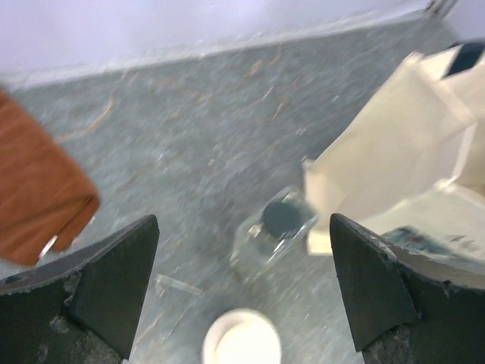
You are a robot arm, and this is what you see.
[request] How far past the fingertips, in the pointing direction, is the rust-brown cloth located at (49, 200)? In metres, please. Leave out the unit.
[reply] 0.159
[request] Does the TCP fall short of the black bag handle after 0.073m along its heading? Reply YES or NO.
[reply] YES.
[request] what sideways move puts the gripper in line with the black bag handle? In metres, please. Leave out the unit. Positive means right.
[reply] +0.208
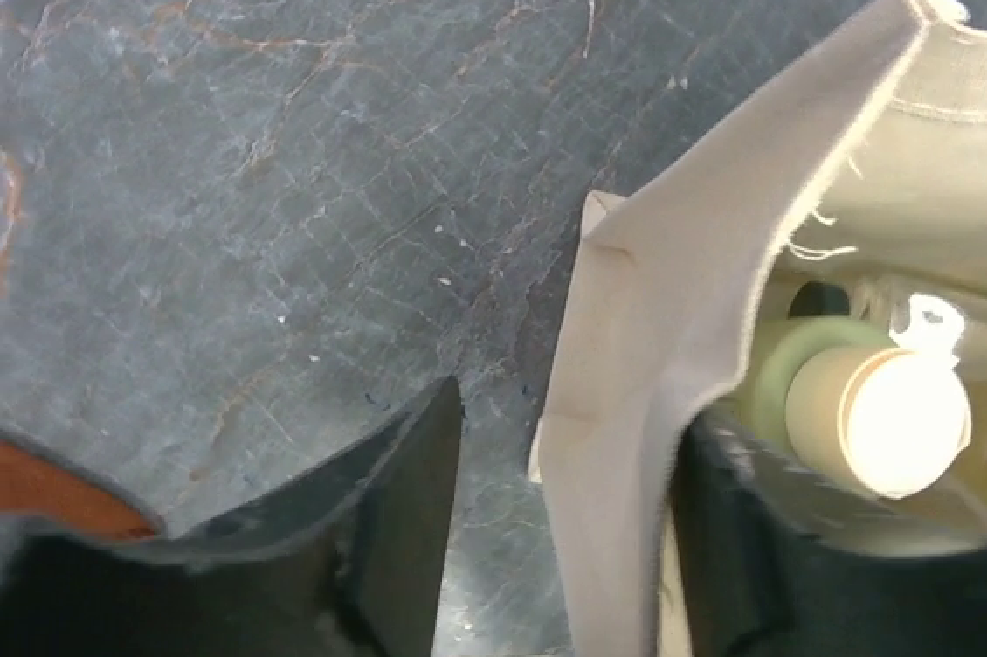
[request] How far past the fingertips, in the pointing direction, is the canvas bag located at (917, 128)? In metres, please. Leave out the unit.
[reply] 0.042
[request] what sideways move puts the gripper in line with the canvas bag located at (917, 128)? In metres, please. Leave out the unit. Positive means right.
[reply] +0.079
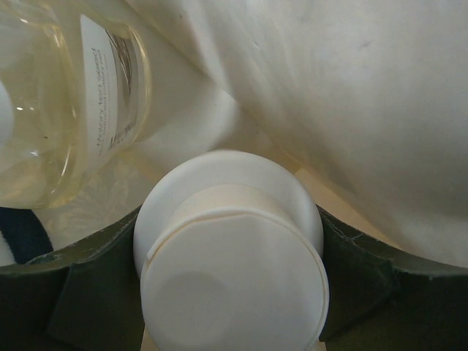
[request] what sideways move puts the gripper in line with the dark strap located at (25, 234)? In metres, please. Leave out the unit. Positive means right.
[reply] -0.101
